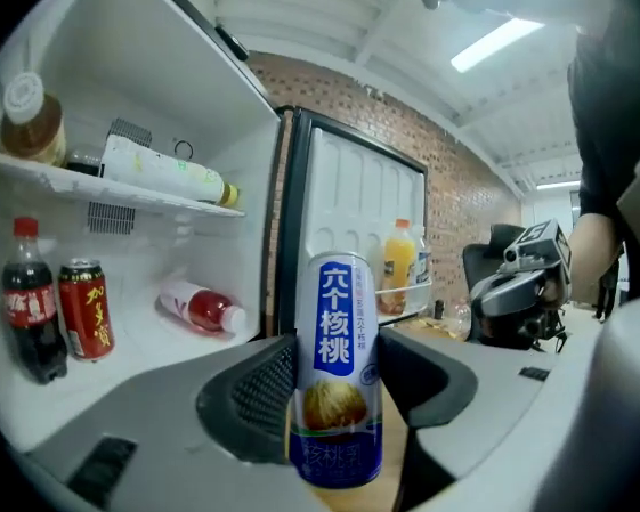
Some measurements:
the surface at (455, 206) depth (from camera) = 161 centimetres.
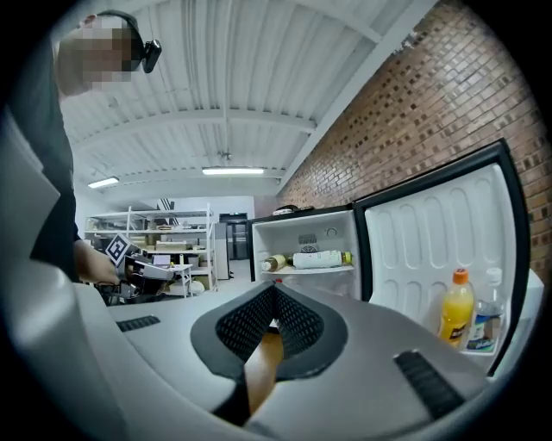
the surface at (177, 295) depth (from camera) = 215 centimetres.
